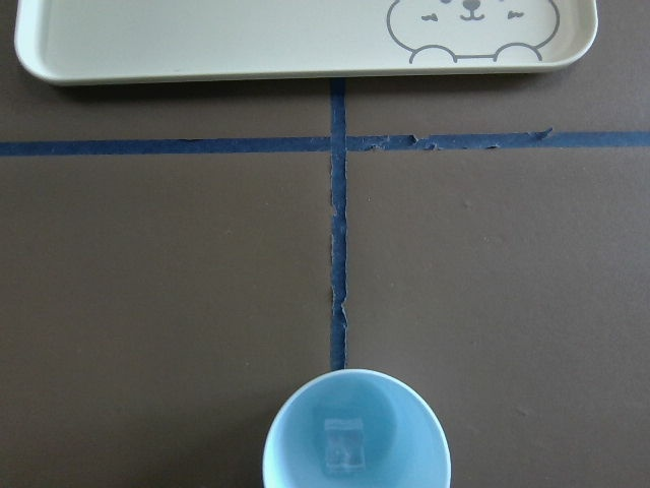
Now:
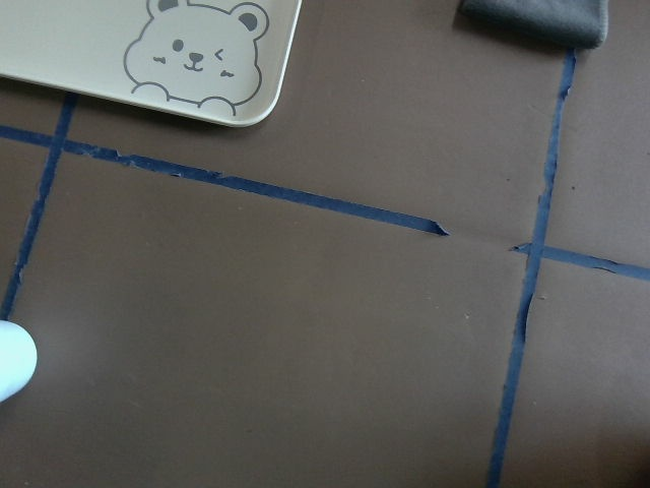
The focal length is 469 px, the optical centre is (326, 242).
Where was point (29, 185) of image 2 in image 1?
[321, 201]
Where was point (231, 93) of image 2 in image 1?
[527, 35]
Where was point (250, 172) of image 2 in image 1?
[581, 122]
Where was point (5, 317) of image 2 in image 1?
[342, 367]
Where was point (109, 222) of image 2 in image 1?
[430, 222]
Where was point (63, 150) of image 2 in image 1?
[347, 150]
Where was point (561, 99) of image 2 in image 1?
out of view
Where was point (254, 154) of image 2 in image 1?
[578, 99]
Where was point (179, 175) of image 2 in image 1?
[496, 146]
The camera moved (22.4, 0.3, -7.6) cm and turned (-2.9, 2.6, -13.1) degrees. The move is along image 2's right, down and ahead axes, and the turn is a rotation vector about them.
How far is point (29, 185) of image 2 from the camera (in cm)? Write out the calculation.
Same point in image 1: (321, 201)
Lens distortion: small
Corrected for the turn = (321, 201) rotated by (2.9, -2.6, 13.1) degrees = (312, 175)
Disparity in x = 312 - 29 = 283 px
Pixels from centre = 312 - 326 = -14 px
Depth = (focal length * move right - pixels from centre * move ahead) / disparity = (469 * 22.4 - (-14) * (-7.6)) / 283 = (10505.6 - 106.4) / 283 = 10399.2 / 283 = 36.7 cm
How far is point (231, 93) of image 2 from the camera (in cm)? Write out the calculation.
Same point in image 1: (527, 35)
Lens distortion: small
Corrected for the turn = (527, 35) rotated by (2.9, -2.6, 13.1) degrees = (550, 60)
Disparity in x = 550 - 231 = 319 px
Pixels from centre = 550 - 326 = 224 px
Depth = (focal length * move right - pixels from centre * move ahead) / disparity = (469 * 22.4 - 224 * (-7.6)) / 319 = (10505.6 - (-1702.4)) / 319 = 12208 / 319 = 38.3 cm
